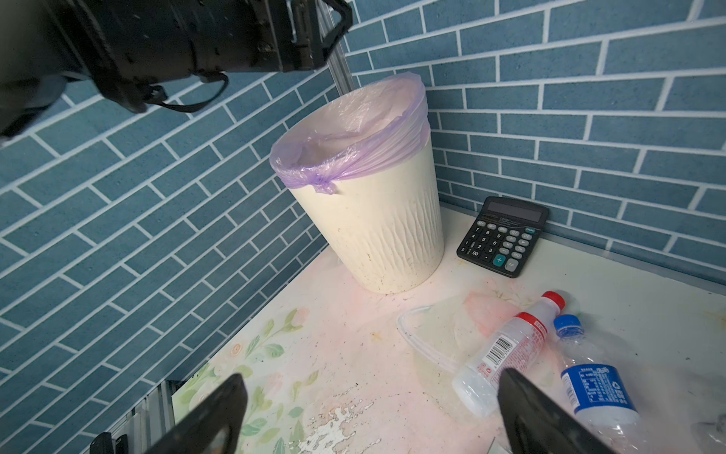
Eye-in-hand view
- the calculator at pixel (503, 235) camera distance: 50 centimeters
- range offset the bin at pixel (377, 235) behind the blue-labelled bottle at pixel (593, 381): 12 centimeters
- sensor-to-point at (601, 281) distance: 40 centimeters
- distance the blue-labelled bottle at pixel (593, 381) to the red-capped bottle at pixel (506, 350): 9 centimeters
